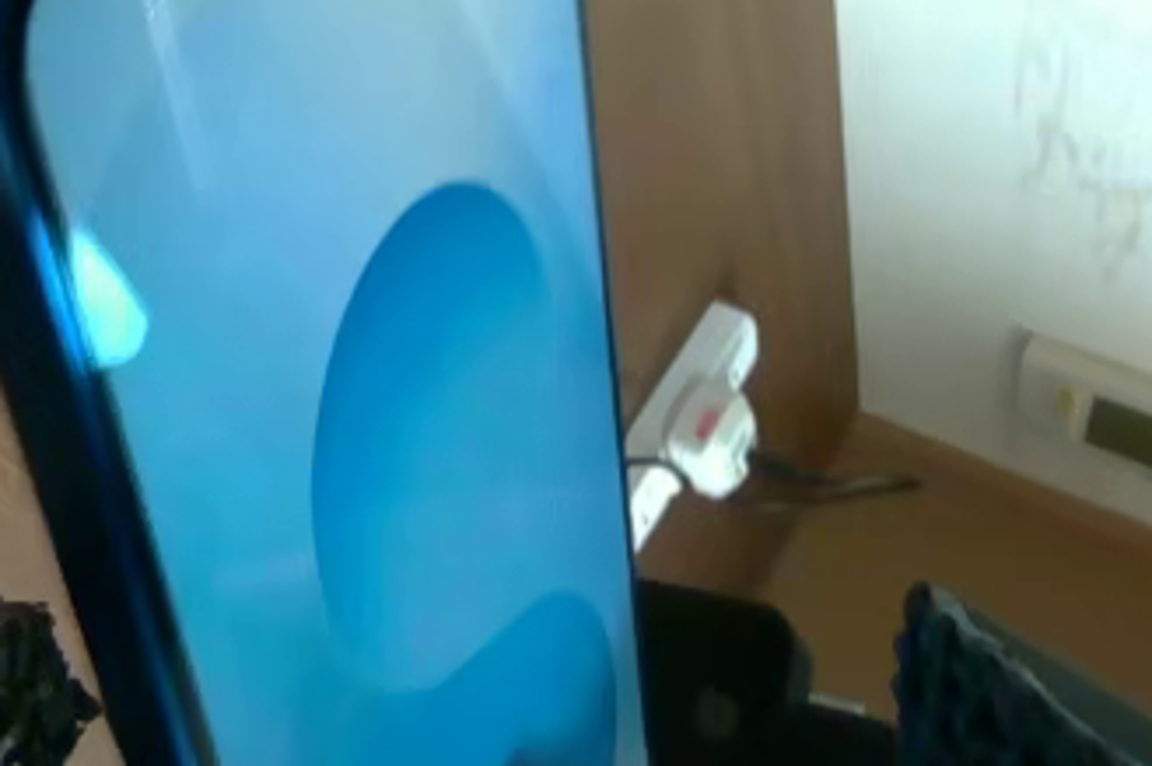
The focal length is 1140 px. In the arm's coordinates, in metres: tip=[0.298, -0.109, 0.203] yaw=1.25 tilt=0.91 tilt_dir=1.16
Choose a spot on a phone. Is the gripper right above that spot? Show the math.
Phone: at (253, 82)
Going straight down, the gripper lands at: (417, 622)
Gap right in the image ≈ -0.005 m
Gap up in the image ≈ 0.049 m
Image right, in the arm's axes = (cos(yaw), sin(yaw)) = (cos(1.25), sin(1.25)) = (0.315, 0.949)
Image up, in the arm's axes = (-sin(yaw), cos(yaw)) = (-0.949, 0.315)
Move = gap right × image right + gap up × image up = -0.005 × (0.315, 0.949) + 0.049 × (-0.949, 0.315) = (-0.048, 0.011) m
Goal = tip + move = (0.298, -0.109) + (-0.048, 0.011) = (0.250, -0.098) m
Length of the move = √((-0.048)² + 0.011²) = 0.049 m
Lined up (within 0.02 m)? 0.049 ≥ 0.02, so no
